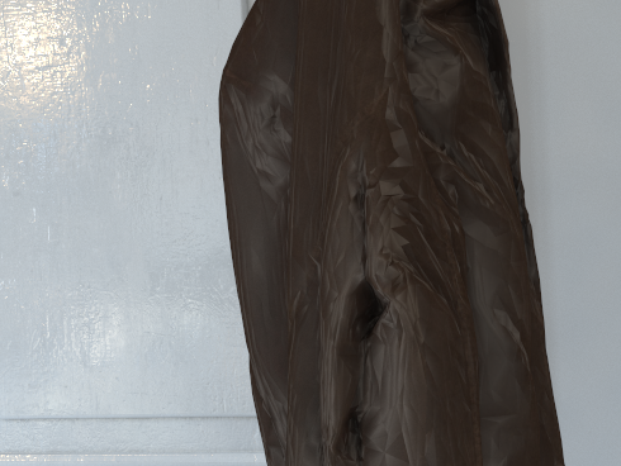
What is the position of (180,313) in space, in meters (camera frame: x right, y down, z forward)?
(-0.13, 0.08, 1.16)

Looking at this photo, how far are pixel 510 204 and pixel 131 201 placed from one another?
0.53 m

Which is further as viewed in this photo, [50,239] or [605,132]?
[50,239]

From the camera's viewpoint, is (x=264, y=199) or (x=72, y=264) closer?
(x=264, y=199)

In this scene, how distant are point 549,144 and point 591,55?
10cm

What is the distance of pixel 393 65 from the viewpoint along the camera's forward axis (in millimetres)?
689

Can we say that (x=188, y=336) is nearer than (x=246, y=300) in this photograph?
No

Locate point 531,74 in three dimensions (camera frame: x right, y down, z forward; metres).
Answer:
(0.23, -0.16, 1.14)

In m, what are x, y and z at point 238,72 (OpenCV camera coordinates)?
(-0.05, -0.11, 0.82)

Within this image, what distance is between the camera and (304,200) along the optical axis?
0.73 metres

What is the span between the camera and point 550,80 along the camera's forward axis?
3.73 feet

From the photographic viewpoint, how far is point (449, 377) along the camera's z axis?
0.66 meters

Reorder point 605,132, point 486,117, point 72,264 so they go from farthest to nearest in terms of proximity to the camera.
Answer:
1. point 72,264
2. point 605,132
3. point 486,117

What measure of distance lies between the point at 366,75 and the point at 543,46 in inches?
19.9

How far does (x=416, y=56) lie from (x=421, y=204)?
0.38 ft

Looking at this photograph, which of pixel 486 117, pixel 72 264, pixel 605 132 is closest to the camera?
pixel 486 117

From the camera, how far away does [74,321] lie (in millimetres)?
1197

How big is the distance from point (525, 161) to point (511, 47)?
12 centimetres

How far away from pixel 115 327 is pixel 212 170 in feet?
0.64

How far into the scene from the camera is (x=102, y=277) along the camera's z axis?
1.19m

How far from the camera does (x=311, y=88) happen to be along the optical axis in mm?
740

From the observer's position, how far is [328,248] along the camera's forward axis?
674 millimetres

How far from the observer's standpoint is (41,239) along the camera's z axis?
1.21 metres
